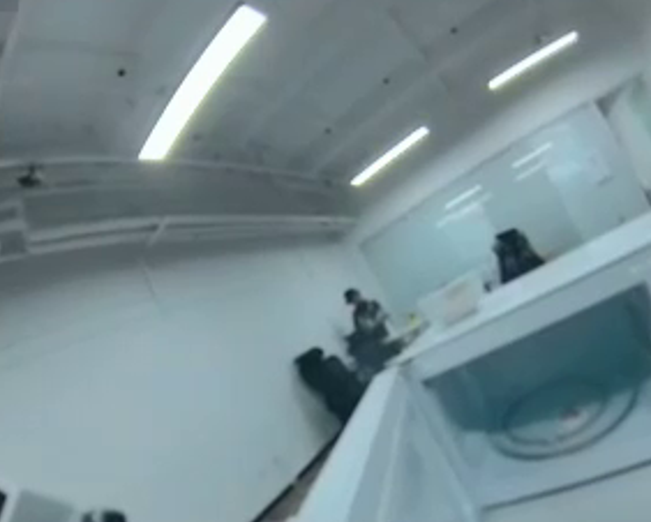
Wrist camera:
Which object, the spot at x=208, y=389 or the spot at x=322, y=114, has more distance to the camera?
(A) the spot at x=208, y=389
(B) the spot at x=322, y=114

(B)

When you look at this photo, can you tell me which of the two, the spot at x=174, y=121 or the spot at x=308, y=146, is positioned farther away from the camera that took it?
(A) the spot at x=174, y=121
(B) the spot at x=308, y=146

(B)

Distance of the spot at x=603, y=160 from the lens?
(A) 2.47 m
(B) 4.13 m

(B)

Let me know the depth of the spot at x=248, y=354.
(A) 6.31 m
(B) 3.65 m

(B)

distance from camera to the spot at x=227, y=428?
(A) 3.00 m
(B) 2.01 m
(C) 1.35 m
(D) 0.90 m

(A)

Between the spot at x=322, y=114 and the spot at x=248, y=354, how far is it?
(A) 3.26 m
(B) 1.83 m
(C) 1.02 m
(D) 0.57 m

(A)

